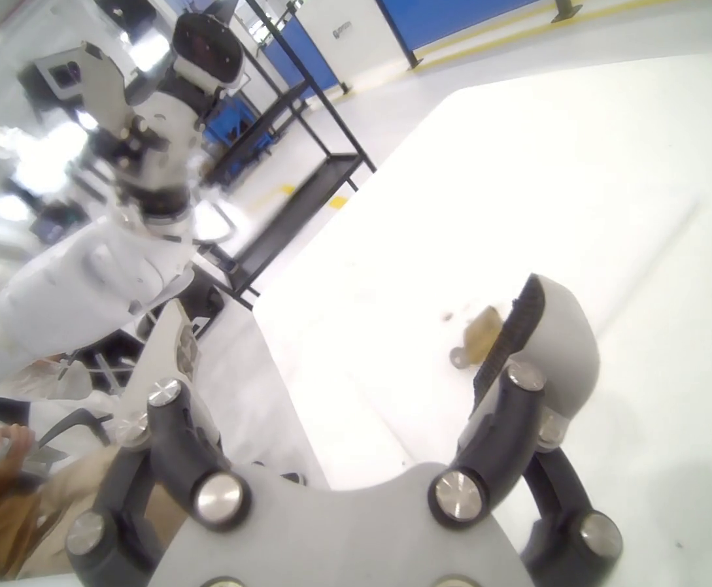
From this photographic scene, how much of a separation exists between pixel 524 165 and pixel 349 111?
11.036ft

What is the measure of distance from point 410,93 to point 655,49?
1.62 metres

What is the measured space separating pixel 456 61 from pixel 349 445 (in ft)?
8.92

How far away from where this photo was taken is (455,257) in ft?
1.16

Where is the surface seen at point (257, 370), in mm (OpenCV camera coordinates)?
(-467, 355, 1470)

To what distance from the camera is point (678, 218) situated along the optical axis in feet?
0.75

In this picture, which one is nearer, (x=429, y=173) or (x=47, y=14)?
(x=429, y=173)

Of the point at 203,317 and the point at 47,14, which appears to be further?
the point at 47,14

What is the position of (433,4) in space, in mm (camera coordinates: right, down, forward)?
(573, -2121, 2143)

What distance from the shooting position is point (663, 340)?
0.649 ft

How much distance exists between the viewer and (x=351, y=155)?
1285 millimetres

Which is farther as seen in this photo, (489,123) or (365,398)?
(489,123)

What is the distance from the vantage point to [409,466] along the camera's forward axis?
0.26m

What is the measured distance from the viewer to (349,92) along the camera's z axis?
11.613 ft

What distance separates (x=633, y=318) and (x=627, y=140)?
0.654 feet

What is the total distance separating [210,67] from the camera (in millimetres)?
222

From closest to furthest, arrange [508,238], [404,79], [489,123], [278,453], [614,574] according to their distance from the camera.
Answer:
[614,574] < [508,238] < [489,123] < [278,453] < [404,79]

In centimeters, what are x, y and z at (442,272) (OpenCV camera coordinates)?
(9.5, -2.4, 35.3)

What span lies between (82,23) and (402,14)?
4.02 metres

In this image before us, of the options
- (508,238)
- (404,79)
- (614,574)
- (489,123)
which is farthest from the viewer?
(404,79)

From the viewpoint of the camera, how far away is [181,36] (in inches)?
8.33

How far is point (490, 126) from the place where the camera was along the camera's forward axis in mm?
445

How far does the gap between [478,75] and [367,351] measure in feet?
7.31
